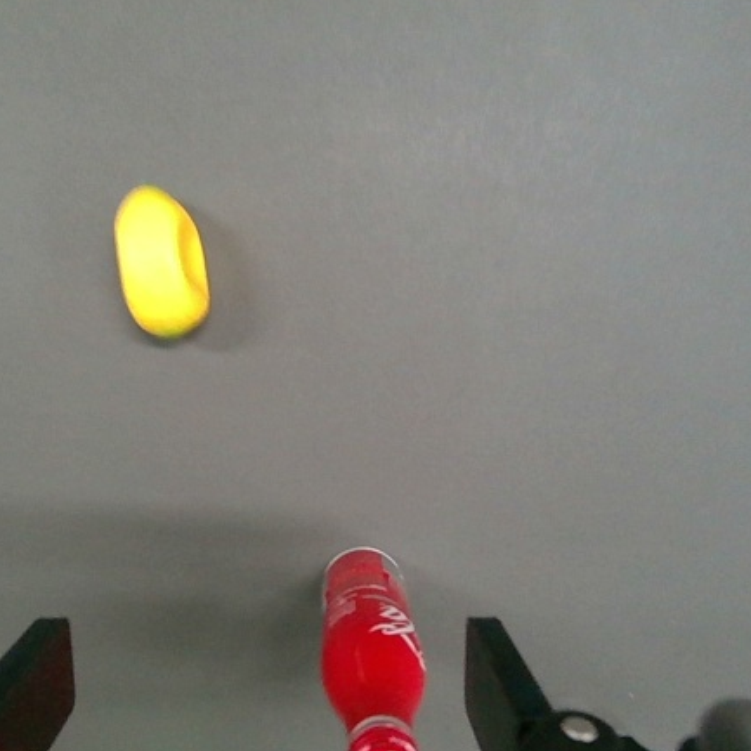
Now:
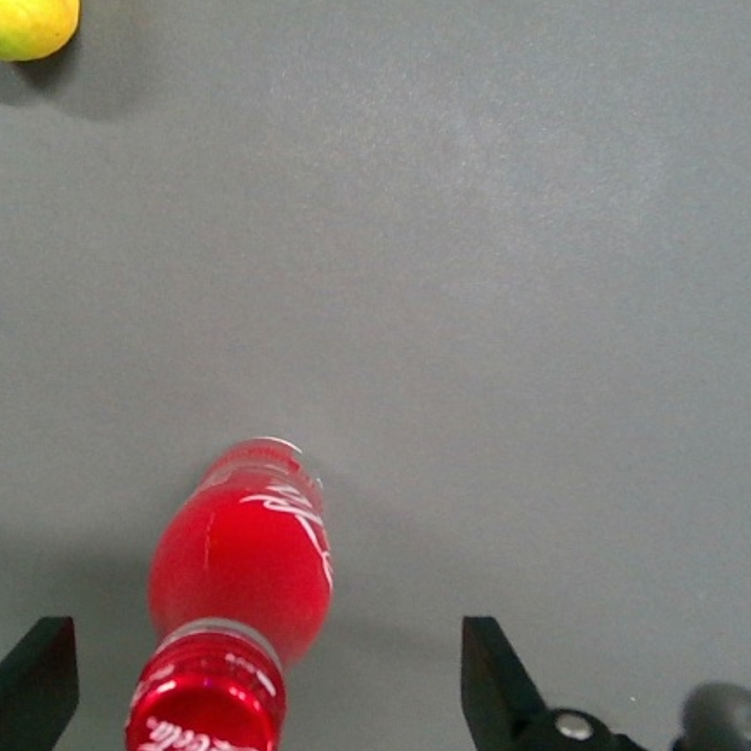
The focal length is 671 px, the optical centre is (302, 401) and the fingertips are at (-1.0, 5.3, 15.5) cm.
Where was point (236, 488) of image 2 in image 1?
[363, 619]
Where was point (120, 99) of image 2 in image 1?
[237, 336]
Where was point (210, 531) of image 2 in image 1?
[358, 658]
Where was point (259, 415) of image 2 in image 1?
[355, 533]
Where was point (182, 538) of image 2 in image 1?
[342, 662]
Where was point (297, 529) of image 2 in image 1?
[403, 645]
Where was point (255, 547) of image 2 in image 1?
[385, 665]
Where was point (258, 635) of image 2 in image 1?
[399, 721]
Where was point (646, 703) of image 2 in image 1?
[645, 700]
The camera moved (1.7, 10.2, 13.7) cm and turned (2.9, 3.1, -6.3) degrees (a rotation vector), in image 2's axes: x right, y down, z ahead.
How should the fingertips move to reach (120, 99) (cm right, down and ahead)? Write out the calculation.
Same point in image 1: (237, 336)
Lens distortion: small
Corrected for the turn = (237, 336) rotated by (-2.9, -3.1, 6.3) degrees = (206, 361)
Disparity in y = 361 - 99 = 262 px
Pixels from centre = 361 - 401 = -40 px
Depth = (focal length * move down - pixels from centre * move ahead) / disparity = (671 * 10.2 - (-40) * 13.7) / 262 = (6844.2 - (-548)) / 262 = 7392.2 / 262 = 28.2 cm
Right of the camera = (x - centre x) * depth / focal length = (120 - 302) * 28.2 / 671 = -7.6 cm
Down from the camera = (y - centre y) * depth / focal length = (99 - 401) * 28.2 / 671 = -12.7 cm
From the fingertips = (right, down, depth) - fingertips = (-7.6, -12.7, 28.2) - (-1.0, 5.3, 15.5) = (-6.6, -18.0, 12.7) cm
If I closed now, would that point be between the fingertips? no
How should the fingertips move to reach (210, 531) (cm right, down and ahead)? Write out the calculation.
Same point in image 1: (358, 658)
Lens distortion: small
Corrected for the turn = (358, 658) rotated by (-2.9, -3.1, 6.3) degrees = (291, 700)
Disparity in y = 700 - 531 = 169 px
Pixels from centre = 700 - 401 = 299 px
Depth = (focal length * move down - pixels from centre * move ahead) / disparity = (671 * 10.2 - 299 * 13.7) / 169 = (6844.2 - 4096.3) / 169 = 2747.9 / 169 = 16.3 cm
Right of the camera = (x - centre x) * depth / focal length = (210 - 302) * 16.3 / 671 = -2.2 cm
Down from the camera = (y - centre y) * depth / focal length = (531 - 401) * 16.3 / 671 = 3.2 cm
From the fingertips = (right, down, depth) - fingertips = (-2.2, 3.2, 16.3) - (-1.0, 5.3, 15.5) = (-1.2, -2.1, 0.8) cm
If I closed now, would that point be between the fingertips? no
